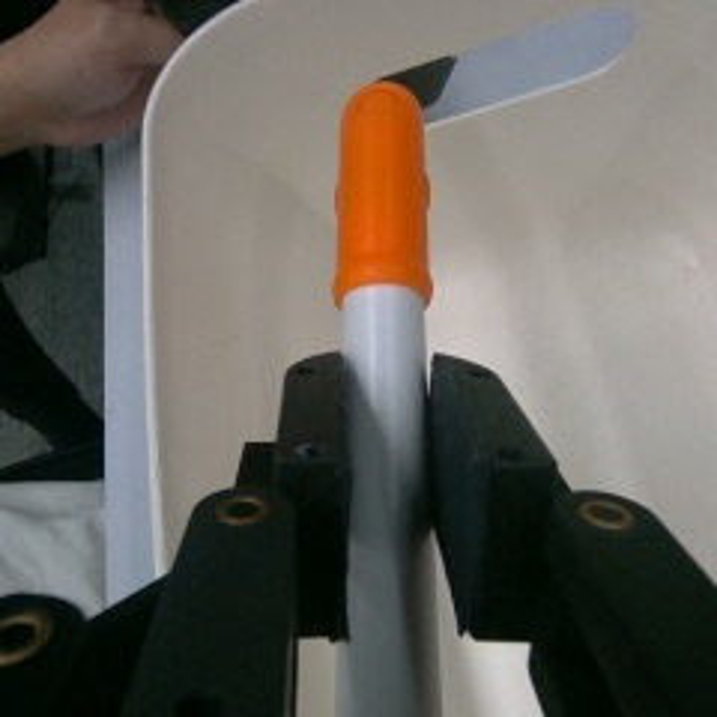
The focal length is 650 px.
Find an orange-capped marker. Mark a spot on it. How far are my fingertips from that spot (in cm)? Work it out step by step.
Where the fingertips would meet: at (373, 396), depth ≈ 11.2 cm
Orange-capped marker: at (380, 192), depth ≈ 12.1 cm
Forward = object depth - fingertip depth = 12.1 - 11.2 = 0.9 cm
Right of the fingertips ≈ 0.2 cm
Down from the fingertips ≈ -3.8 cm
Straight-line distance = √(forward² + right² + down²) = √(0.9² + 0.2² + (-3.8)²) = 3.9 cm
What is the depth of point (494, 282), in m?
0.265
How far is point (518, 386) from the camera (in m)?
0.248
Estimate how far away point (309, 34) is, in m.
0.171
